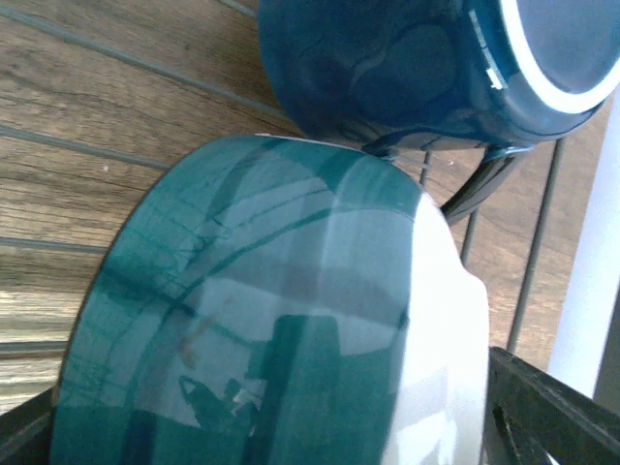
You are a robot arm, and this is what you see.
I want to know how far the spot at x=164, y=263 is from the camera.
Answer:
0.067 metres
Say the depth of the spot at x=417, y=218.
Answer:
0.077 metres
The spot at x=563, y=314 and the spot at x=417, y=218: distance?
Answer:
0.443 metres
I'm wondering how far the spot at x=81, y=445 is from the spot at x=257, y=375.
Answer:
0.031 metres
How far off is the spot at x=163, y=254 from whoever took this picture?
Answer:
0.067 metres
